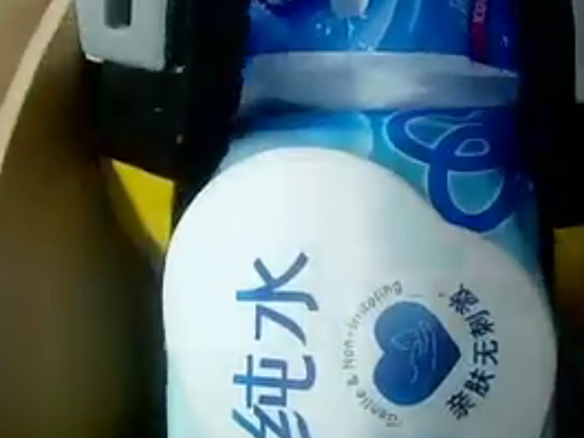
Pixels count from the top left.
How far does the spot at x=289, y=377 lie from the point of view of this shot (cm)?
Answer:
The spot at x=289, y=377 has a depth from the camera of 7.8 cm.
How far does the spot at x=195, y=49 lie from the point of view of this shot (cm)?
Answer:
The spot at x=195, y=49 has a depth from the camera of 8.0 cm.
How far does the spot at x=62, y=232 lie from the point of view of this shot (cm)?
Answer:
The spot at x=62, y=232 has a depth from the camera of 8.6 cm.
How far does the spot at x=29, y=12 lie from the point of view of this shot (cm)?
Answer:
The spot at x=29, y=12 has a depth from the camera of 21.6 cm.
